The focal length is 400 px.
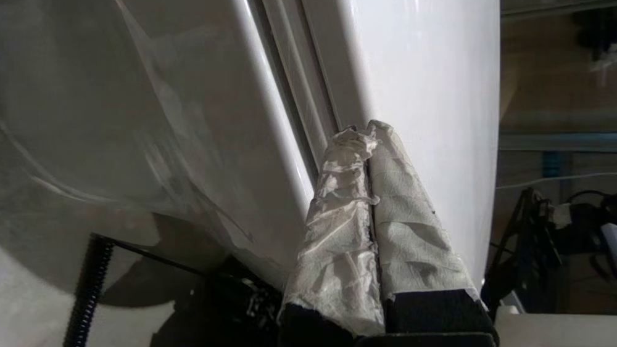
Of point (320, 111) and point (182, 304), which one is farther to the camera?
point (182, 304)

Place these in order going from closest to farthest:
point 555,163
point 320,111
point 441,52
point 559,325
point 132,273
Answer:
1. point 320,111
2. point 441,52
3. point 559,325
4. point 132,273
5. point 555,163

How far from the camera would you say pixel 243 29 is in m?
0.167

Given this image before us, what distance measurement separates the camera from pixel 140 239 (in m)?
0.617

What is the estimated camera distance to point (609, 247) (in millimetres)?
658

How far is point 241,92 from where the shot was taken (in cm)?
19.0

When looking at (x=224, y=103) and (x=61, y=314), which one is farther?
(x=61, y=314)

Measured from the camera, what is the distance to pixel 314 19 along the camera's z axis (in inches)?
6.47

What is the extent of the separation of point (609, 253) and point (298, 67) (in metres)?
0.727

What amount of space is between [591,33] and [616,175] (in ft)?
2.349

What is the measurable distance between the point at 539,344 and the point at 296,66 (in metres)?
0.486

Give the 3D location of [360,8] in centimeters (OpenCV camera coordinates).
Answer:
(2.1, -6.8, 16.2)

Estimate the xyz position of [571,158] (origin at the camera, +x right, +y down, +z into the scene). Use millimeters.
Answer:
(908, -51, 1353)

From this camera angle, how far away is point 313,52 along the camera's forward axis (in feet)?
0.563

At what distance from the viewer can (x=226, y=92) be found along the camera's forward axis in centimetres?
19.6

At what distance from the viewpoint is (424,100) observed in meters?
0.236

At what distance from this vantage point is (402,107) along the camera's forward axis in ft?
0.681

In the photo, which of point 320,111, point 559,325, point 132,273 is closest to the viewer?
point 320,111

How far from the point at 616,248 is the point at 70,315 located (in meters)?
0.828

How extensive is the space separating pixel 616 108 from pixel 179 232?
140.5 centimetres

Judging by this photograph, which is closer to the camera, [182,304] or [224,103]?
[224,103]

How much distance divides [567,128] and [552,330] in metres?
1.099

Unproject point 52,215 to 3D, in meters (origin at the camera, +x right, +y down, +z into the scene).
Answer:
(-0.330, 0.054, 0.532)
